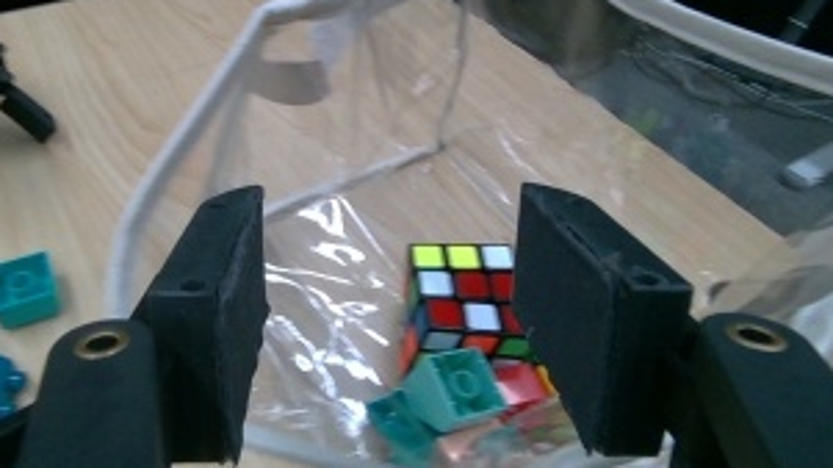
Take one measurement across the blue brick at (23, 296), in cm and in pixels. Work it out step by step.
Actual size ≈ 3.6 cm
Edge pixels: (14, 261), (30, 323)
Size in the image = √((30 - 14)² + (323 - 261)²) = 64 px
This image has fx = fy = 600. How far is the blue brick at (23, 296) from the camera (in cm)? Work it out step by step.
Distance = focal length · actual size / size in the image = 600 · 3.6 / 64 = 33.8 cm
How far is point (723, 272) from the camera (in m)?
0.398
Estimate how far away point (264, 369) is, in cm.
32.3
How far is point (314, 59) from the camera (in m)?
0.241
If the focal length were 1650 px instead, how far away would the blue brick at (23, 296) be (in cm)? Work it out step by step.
Distance = focal length · actual size / size in the image = 1650 · 3.6 / 64 = 92.8 cm
